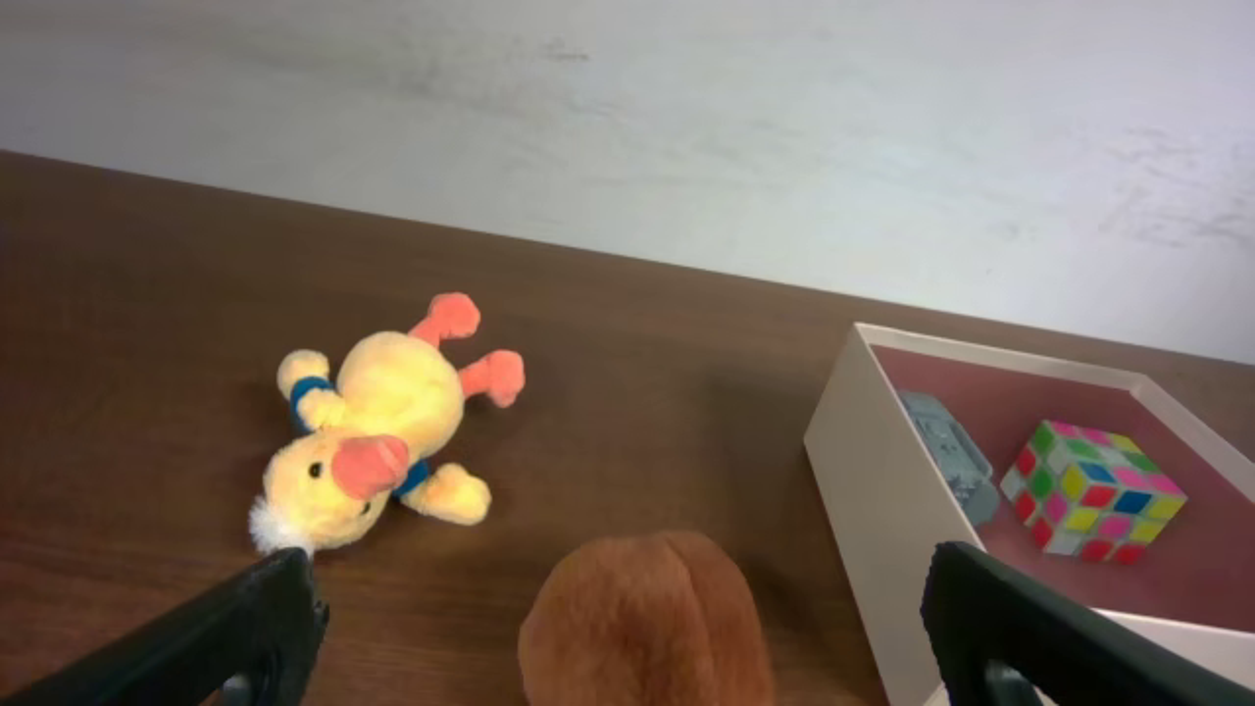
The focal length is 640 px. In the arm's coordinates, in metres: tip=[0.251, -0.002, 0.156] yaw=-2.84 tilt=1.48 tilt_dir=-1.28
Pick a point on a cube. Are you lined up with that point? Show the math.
Cube: pixel (1095, 501)
Spot straight below the gripper: below the image
Offset right in the image ≈ 0.283 m
Offset up in the image ≈ 0.190 m
Image right, in the arm's axes = (cos(yaw), sin(yaw)) = (cos(-2.84), sin(-2.84)) = (-0.955, -0.297)
Image up, in the arm's axes = (-sin(yaw), cos(yaw)) = (0.297, -0.955)
Move = offset right * image right + offset up * image up = 0.283 * (-0.955, -0.297) + 0.190 * (0.297, -0.955) = (-0.214, -0.266) m
New position = tip + move = (0.251, -0.002) + (-0.214, -0.266) = (0.037, -0.268) m
Distance to move = sqrt((-0.214)^2 + (-0.266)^2) = 0.341 m
Lined up (within 0.02 m)? 0.341 >= 0.02, so no
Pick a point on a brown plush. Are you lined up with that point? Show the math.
Brown plush: pixel (642, 634)
Spot straight below the gripper: below the image
Offset right in the image ≈ 0.022 m
Offset up in the image ≈ 0.053 m
Image right, in the arm's axes = (cos(yaw), sin(yaw)) = (cos(-2.84), sin(-2.84)) = (-0.955, -0.297)
Image up, in the arm's axes = (-sin(yaw), cos(yaw)) = (0.297, -0.955)
Move = offset right * image right + offset up * image up = 0.022 * (-0.955, -0.297) + 0.053 * (0.297, -0.955) = (-0.005, -0.057) m
New position = tip + move = (0.251, -0.002) + (-0.005, -0.057) = (0.246, -0.059) m
Distance to move = sqrt((-0.005)^2 + (-0.057)^2) = 0.057 m
Lined up (within 0.02 m)? 0.057 >= 0.02, so no
